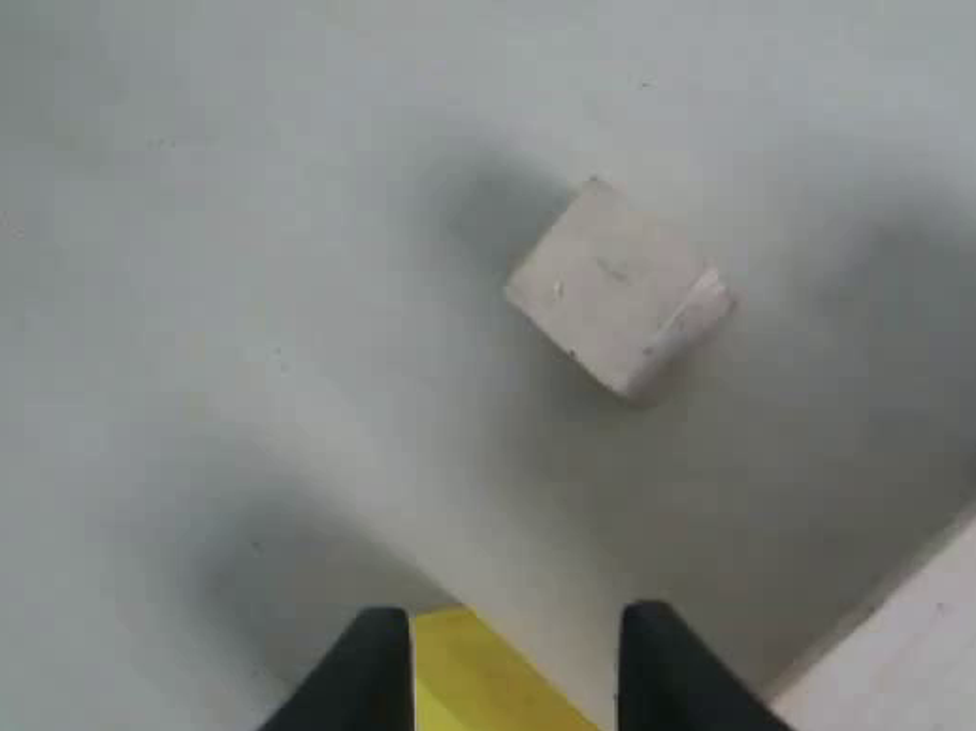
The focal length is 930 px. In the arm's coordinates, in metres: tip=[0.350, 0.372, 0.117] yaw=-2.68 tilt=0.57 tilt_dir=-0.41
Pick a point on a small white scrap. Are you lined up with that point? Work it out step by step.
Small white scrap: at (613, 283)
Spot straight below the gripper: (699, 576)
Error right in the image ≈ -0.016 m
Error up in the image ≈ 0.075 m
Image right, in the arm's axes = (cos(yaw), sin(yaw)) = (cos(-2.68), sin(-2.68)) = (-0.895, -0.445)
Image up, in the arm's axes = (-sin(yaw), cos(yaw)) = (0.445, -0.895)
Move = error right · image right + error up · image up = -0.016 · (-0.895, -0.445) + 0.075 · (0.445, -0.895) = (0.048, -0.060) m
Target = tip + move = (0.350, 0.372) + (0.048, -0.060) = (0.398, 0.312) m
Length of the move = √(0.048² + (-0.060)²) = 0.077 m
Lined up (within 0.02 m)? 0.077 ≥ 0.02, so no
